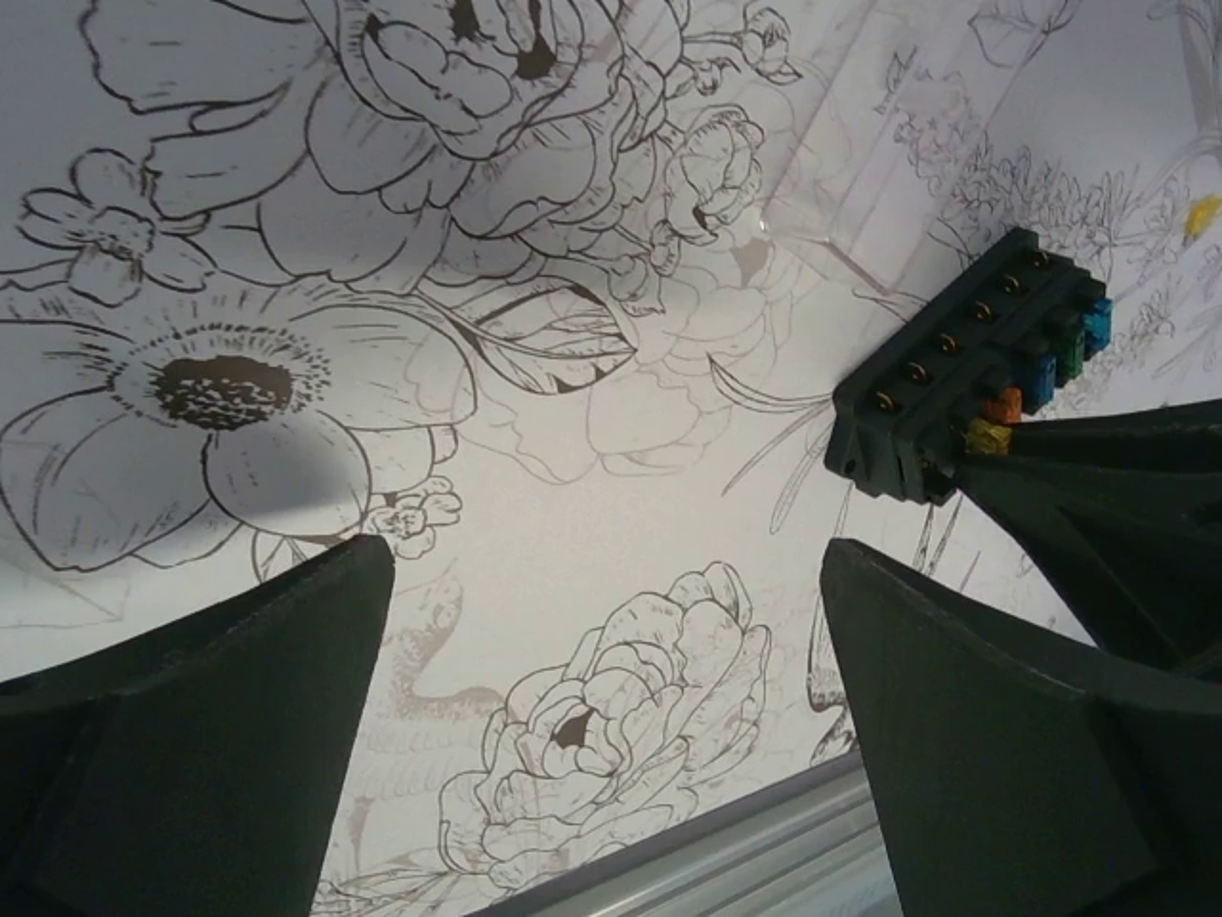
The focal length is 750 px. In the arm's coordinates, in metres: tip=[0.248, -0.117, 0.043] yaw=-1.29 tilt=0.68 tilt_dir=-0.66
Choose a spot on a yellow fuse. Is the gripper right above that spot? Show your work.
Yellow fuse: at (986, 438)
Spot straight below the gripper: (494, 469)
Offset right in the image ≈ 0.149 m
Offset up in the image ≈ -0.018 m, ignoring height (the point only appears above the landing spot because of the viewpoint)
Image right, in the arm's axes = (cos(yaw), sin(yaw)) = (cos(-1.29), sin(-1.29)) = (0.277, -0.961)
Image up, in the arm's axes = (-sin(yaw), cos(yaw)) = (0.961, 0.277)
Move = offset right × image right + offset up × image up = 0.149 × (0.277, -0.961) + (-0.018) × (0.961, 0.277) = (0.024, -0.148) m
New position = tip + move = (0.248, -0.117) + (0.024, -0.148) = (0.272, -0.265) m
Length of the move = √(0.024² + (-0.148)²) = 0.150 m
Lined up (within 0.02 m)? 0.150 ≥ 0.02, so no
